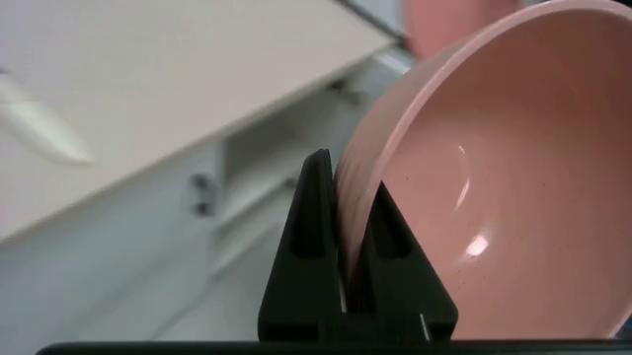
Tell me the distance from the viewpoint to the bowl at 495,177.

about 0.162 m

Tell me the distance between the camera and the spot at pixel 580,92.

about 0.129 m

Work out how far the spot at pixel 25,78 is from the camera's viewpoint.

about 0.393 m

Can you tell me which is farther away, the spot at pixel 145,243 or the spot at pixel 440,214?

the spot at pixel 145,243

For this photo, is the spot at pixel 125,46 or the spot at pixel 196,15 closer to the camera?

the spot at pixel 125,46

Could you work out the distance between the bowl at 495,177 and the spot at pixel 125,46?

about 0.520 m

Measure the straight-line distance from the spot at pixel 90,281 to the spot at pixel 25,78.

about 0.267 m

